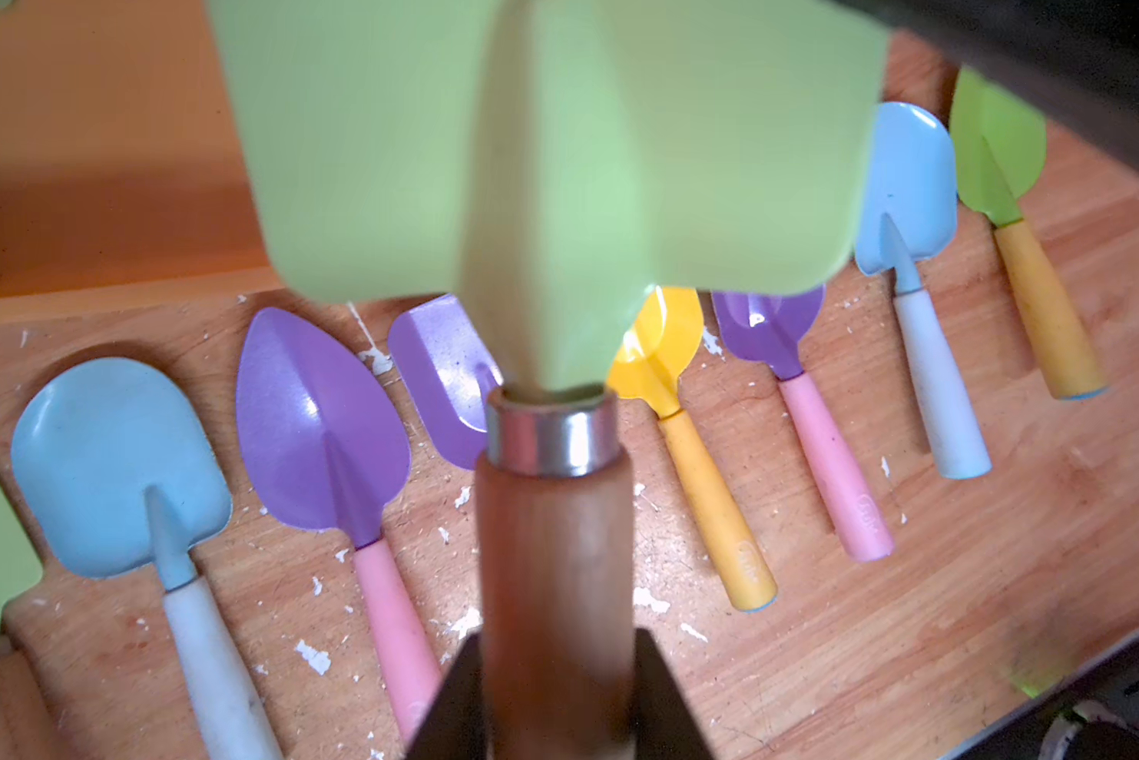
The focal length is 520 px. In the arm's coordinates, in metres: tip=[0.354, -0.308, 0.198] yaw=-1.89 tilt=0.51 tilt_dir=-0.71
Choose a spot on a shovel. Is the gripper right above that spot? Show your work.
Shovel: pixel (120, 479)
Where the gripper would land: (552, 654)
Error right in the picture ≈ -0.159 m
Error up in the picture ≈ 0.002 m
Picture right, in the arm's axes = (cos(yaw), sin(yaw)) = (cos(-1.89), sin(-1.89)) = (-0.314, -0.949)
Picture up, in the arm's axes = (-sin(yaw), cos(yaw)) = (0.949, -0.314)
Move = error right · picture right + error up · picture up = -0.159 · (-0.314, -0.949) + 0.002 · (0.949, -0.314) = (0.052, 0.150) m
Goal = tip + move = (0.354, -0.308) + (0.052, 0.150) = (0.406, -0.158) m
Distance to move = √(0.052² + 0.150²) = 0.159 m
Lined up (within 0.02 m)? 0.159 ≥ 0.02, so no
